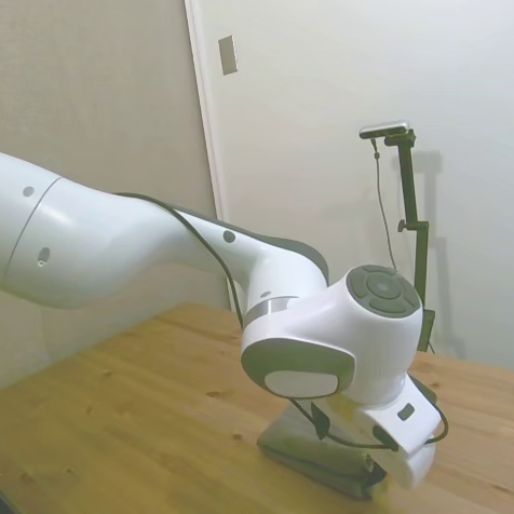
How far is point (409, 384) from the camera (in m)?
0.47
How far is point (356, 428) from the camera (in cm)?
51.4
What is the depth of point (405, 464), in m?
0.46
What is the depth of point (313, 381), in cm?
39.6
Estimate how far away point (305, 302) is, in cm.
40.3
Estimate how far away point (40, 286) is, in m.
0.33
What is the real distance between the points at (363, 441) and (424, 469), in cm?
7.7
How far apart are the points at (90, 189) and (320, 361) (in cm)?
25.4
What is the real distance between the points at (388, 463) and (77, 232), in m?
0.43
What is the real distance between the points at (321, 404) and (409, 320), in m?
0.24
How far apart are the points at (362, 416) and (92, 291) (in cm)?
30.6
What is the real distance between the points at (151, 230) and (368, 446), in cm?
36.7
